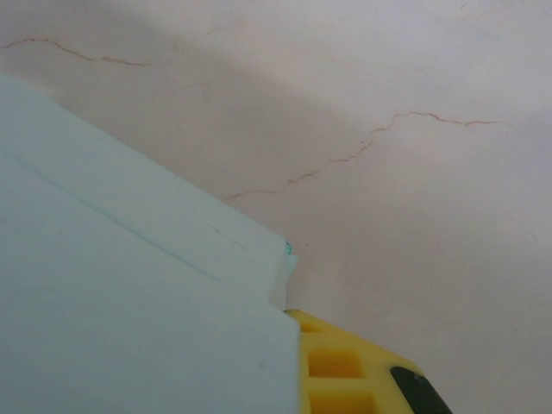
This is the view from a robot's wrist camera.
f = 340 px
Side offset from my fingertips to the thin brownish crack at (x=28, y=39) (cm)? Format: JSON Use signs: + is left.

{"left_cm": 15.4}

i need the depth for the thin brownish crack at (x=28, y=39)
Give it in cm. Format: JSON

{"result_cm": 20.5}

